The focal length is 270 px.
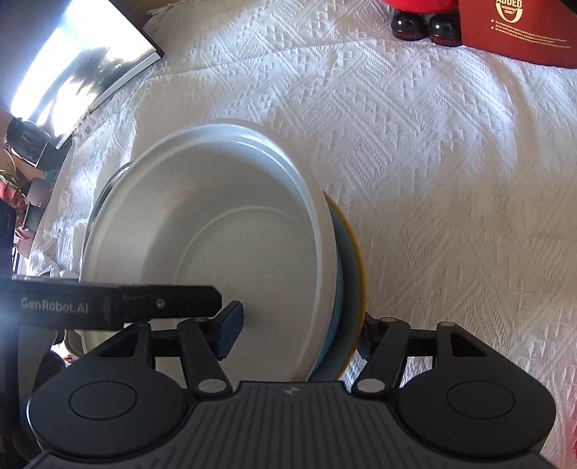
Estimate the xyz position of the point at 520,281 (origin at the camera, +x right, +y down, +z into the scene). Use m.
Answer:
(0.149, 0.026, 0.128)

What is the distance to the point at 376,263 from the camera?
0.180 m

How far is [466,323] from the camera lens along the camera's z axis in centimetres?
14.1

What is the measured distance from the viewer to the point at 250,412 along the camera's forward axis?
4.8 cm

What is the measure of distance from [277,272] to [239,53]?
0.999 feet

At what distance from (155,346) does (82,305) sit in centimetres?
4.5

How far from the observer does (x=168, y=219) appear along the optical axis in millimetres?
140

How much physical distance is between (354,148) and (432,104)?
0.083 metres

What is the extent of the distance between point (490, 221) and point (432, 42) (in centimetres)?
20.4

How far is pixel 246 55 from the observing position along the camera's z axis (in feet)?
0.927

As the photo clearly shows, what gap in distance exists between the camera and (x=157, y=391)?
0.162 ft

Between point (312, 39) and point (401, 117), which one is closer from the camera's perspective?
point (401, 117)

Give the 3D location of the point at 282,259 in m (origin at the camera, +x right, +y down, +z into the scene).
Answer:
(-0.004, 0.008, 0.137)

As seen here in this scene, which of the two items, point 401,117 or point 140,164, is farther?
point 401,117

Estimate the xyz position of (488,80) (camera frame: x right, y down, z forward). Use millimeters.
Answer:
(177, -146, 160)

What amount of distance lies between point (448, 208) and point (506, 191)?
5.0cm

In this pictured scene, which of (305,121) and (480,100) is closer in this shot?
(480,100)

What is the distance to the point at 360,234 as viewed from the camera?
19.0cm

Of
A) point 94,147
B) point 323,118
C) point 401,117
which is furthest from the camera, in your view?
point 94,147

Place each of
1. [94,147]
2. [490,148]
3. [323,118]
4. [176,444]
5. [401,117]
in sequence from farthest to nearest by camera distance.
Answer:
[94,147], [323,118], [401,117], [490,148], [176,444]

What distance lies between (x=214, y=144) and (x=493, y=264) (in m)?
0.180

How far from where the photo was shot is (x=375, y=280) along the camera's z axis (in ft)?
0.582

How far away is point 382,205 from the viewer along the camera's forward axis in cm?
18.8
